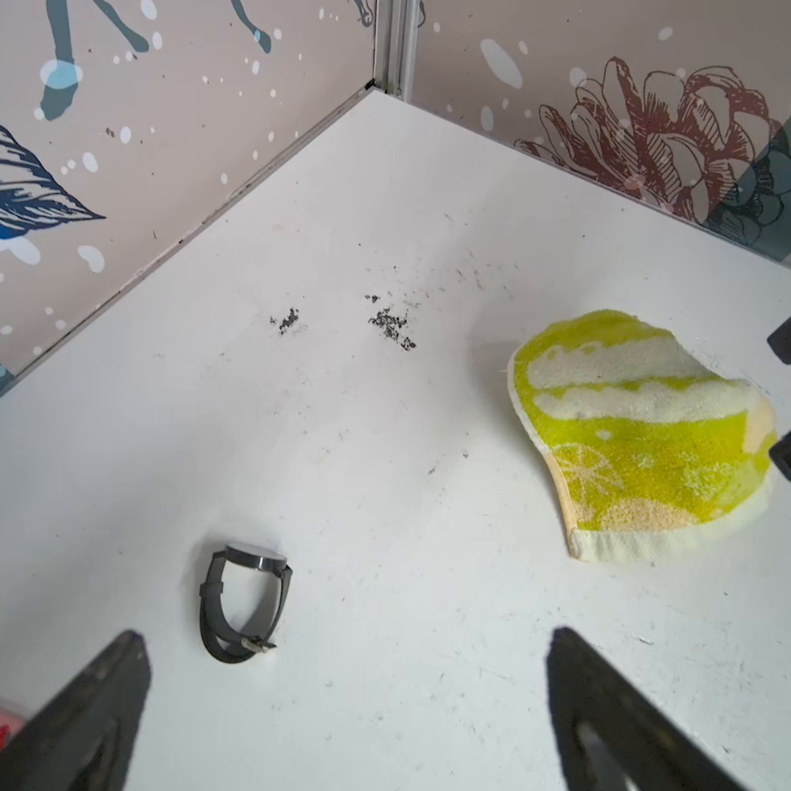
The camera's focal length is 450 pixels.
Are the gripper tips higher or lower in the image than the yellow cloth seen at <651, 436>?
lower
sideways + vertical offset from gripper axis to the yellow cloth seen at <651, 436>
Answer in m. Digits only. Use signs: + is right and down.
0.18, 0.05
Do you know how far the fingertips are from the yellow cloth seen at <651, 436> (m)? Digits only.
0.25
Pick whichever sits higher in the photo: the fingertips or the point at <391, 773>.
the fingertips
